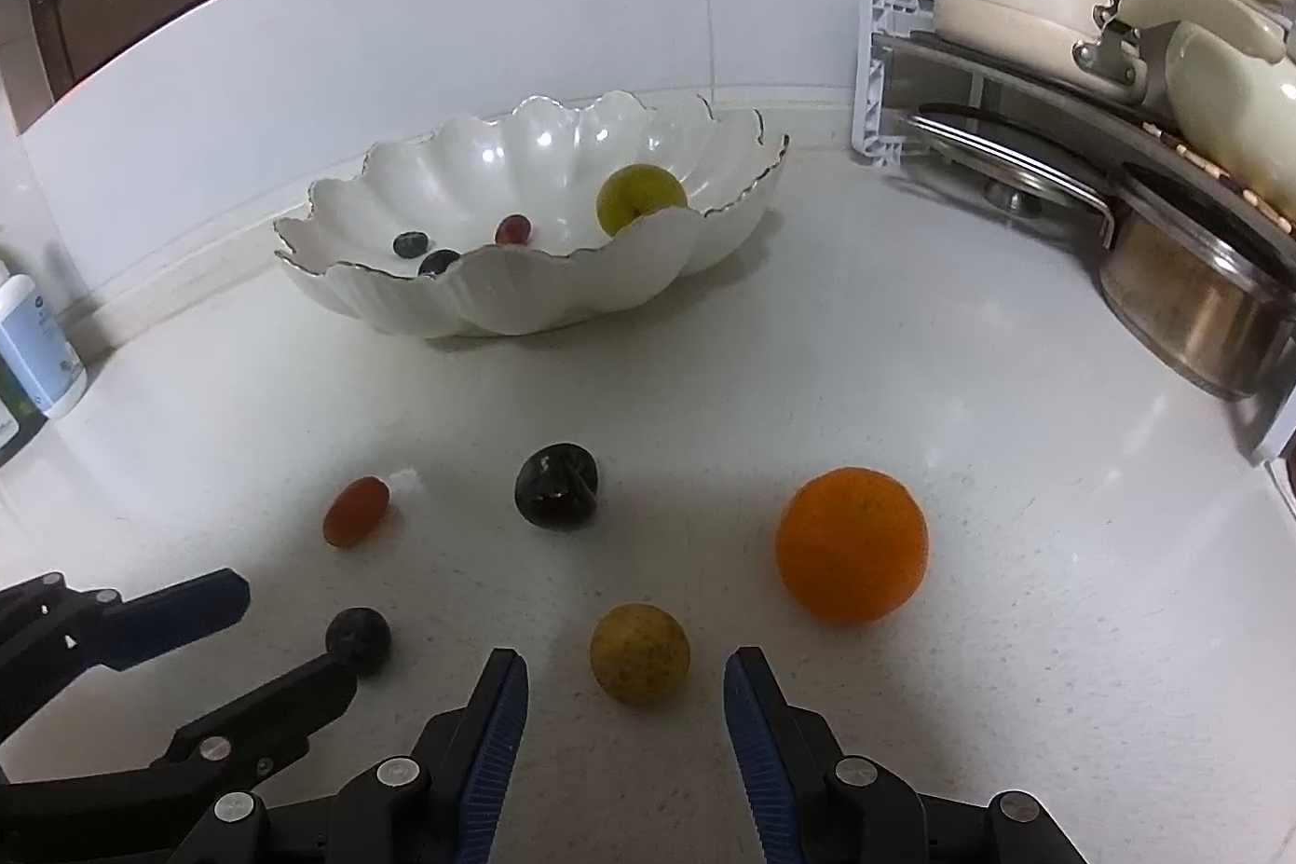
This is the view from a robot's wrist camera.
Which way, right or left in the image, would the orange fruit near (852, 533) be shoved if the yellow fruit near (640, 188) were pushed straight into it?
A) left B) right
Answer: B
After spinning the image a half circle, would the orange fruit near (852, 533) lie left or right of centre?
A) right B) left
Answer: B
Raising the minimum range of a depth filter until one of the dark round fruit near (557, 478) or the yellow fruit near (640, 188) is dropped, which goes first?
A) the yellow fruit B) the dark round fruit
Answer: B
